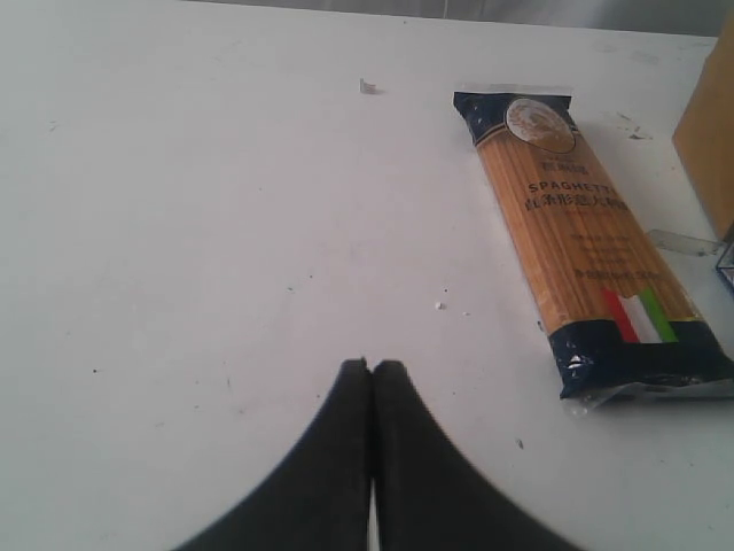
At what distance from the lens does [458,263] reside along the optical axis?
0.386 metres

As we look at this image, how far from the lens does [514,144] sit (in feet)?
1.414

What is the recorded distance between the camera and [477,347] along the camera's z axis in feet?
1.090

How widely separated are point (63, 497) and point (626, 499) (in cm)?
25.7

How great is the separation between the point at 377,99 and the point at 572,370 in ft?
1.138

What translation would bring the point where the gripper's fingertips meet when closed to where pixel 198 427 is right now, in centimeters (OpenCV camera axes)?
(-8.3, 5.5, 16.0)

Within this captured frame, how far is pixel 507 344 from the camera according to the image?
1.101 ft

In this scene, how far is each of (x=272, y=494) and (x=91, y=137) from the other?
0.459m

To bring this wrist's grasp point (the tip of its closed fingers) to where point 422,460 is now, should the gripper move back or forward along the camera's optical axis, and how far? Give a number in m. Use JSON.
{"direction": "back", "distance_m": 0.041}

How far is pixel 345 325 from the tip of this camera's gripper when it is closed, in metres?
0.218

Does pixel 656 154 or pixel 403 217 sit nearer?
pixel 403 217

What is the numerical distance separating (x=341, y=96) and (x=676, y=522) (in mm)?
435

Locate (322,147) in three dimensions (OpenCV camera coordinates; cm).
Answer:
(-3.6, -8.8, 48.2)

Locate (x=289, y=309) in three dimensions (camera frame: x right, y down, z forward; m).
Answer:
(-0.046, 0.036, 0.342)

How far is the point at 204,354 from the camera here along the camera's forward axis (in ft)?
1.026

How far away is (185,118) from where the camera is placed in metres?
0.497

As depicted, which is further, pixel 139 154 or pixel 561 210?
pixel 139 154

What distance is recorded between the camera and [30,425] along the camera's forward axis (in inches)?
10.76

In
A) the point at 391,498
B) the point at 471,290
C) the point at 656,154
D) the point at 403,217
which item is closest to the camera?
the point at 391,498

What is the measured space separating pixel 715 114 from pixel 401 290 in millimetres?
292

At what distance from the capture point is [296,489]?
7.2cm

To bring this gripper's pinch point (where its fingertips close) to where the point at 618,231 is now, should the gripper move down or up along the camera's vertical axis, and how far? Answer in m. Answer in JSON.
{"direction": "up", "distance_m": 0.044}

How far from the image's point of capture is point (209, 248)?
37.7 cm

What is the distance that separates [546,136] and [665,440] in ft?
0.766

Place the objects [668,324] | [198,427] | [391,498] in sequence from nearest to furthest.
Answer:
[391,498] < [198,427] < [668,324]

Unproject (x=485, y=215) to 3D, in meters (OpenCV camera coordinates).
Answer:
(0.092, -0.026, 0.430)

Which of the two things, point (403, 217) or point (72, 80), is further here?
point (72, 80)
